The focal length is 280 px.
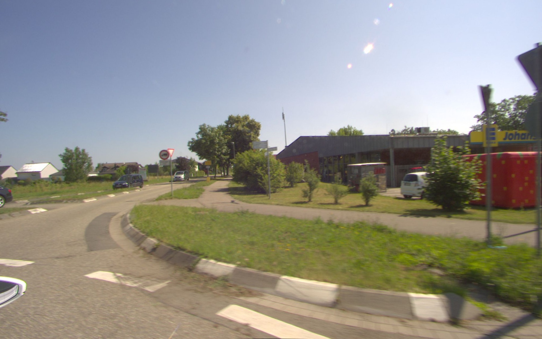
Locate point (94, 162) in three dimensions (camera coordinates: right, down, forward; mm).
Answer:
(-28097, -1921, 44012)

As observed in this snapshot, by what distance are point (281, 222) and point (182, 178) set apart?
152ft

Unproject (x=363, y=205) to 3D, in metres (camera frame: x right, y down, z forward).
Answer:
(4.14, 1.32, 12.49)

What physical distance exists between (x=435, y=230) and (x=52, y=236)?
31.2 feet

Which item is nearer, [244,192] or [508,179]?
[508,179]

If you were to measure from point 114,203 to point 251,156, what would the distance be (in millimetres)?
11970

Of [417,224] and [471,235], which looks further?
[417,224]

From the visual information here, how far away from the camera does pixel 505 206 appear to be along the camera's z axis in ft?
36.4

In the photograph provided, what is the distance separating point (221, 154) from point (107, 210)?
108 feet

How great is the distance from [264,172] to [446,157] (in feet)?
39.2

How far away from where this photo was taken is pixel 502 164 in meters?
11.2

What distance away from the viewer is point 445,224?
7.72m

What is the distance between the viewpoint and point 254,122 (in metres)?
50.8

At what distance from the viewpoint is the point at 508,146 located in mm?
33814

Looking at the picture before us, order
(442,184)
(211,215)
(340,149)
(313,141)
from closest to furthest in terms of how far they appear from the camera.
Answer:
(211,215), (442,184), (340,149), (313,141)

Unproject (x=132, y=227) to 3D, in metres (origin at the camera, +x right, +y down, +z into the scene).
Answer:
(-3.67, 1.34, 7.36)

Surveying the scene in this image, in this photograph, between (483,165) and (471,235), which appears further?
(483,165)

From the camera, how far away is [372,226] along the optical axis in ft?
23.4

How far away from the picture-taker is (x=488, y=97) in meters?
4.99

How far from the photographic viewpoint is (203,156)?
45.8 meters

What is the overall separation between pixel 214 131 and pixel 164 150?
91.5 feet

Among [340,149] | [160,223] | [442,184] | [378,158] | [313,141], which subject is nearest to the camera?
[160,223]

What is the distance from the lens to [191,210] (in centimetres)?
1044
